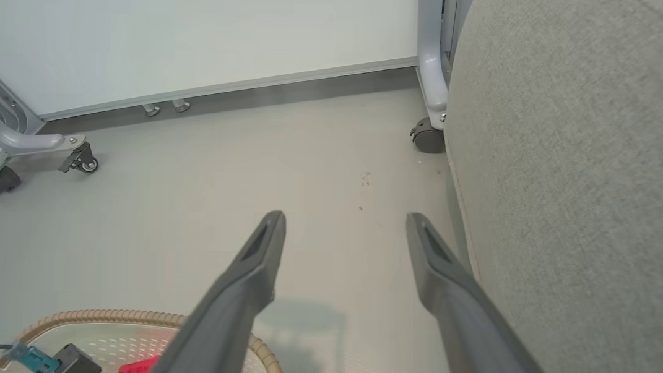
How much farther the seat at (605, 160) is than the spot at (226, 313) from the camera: 50 mm.
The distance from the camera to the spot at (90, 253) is 537 mm.
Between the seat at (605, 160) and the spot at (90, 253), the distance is 700 mm.
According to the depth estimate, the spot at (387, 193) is 493 mm from the camera.
